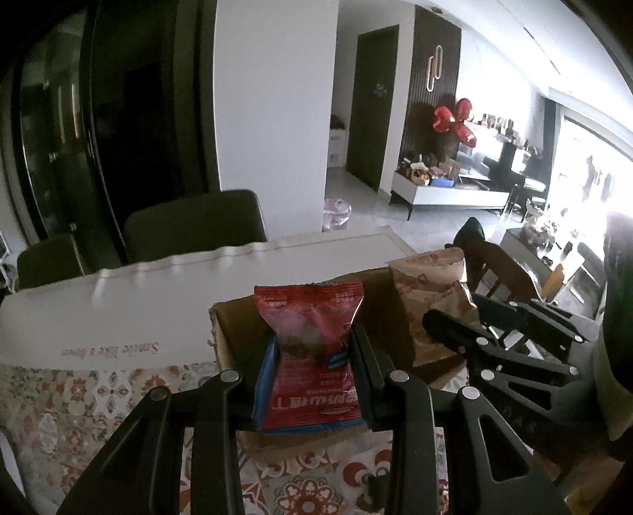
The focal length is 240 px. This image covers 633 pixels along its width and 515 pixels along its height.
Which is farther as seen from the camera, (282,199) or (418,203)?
(418,203)

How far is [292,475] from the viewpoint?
216 millimetres

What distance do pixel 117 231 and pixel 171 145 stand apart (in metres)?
0.642

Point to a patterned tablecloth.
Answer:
(79,396)

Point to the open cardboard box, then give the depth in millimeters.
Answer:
[234, 329], 249 millimeters

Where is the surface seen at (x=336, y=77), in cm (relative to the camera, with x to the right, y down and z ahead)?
(34.8, -296.0, 288.6)

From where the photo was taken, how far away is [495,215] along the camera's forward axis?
9.016 feet

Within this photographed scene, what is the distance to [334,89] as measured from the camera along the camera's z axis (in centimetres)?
303.1

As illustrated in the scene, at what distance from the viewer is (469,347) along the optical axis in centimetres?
10.8

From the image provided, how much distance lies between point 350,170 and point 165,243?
3.217 meters

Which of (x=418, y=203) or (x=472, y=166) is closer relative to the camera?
(x=418, y=203)

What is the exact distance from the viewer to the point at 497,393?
2.73 inches

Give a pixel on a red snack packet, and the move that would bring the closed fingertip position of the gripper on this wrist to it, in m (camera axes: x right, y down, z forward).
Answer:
[311,349], offset (-0.001, 0.002, -0.022)

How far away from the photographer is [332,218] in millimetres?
1730

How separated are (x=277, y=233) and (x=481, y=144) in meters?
2.820

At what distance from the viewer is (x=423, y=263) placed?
0.520ft

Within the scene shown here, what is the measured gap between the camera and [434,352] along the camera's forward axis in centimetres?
14.5

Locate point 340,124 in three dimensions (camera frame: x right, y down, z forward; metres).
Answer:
(0.404, -2.143, 3.134)

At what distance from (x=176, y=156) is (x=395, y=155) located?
208.5 cm

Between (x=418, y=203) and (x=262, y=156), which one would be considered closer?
(x=262, y=156)
